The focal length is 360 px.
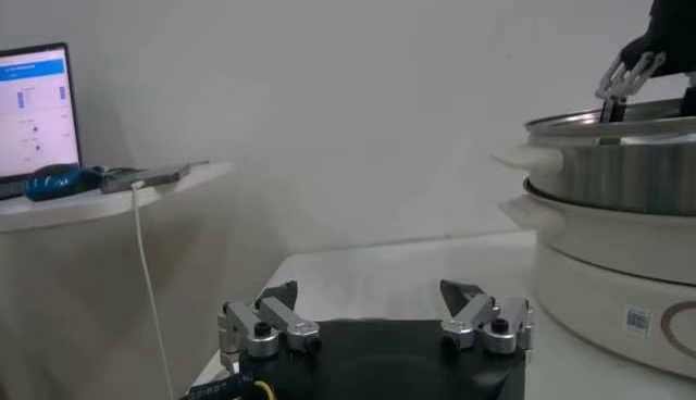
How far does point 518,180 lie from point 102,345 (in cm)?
103.0

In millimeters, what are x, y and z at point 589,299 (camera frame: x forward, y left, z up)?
(324, -220, -85)

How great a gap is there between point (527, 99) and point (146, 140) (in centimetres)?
75.6

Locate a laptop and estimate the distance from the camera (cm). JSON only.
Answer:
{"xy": [32, 108], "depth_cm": 67.6}

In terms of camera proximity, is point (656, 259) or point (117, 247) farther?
point (117, 247)

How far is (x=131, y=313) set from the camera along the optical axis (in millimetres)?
850

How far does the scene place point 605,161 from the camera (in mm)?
288

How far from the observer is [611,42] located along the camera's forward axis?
599mm

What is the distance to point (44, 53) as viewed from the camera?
0.68m

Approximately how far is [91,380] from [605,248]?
114.5 cm

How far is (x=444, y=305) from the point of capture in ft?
1.53

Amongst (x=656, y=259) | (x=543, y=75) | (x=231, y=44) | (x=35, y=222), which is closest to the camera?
(x=656, y=259)

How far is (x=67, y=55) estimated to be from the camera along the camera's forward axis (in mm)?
682

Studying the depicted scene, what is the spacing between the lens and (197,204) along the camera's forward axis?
0.77 meters

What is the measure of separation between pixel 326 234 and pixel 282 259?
0.12 metres

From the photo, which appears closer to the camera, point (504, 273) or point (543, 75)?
point (504, 273)

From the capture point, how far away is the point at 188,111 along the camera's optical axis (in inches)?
28.53

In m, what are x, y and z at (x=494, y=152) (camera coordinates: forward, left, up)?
(0.664, -0.271, 0.099)
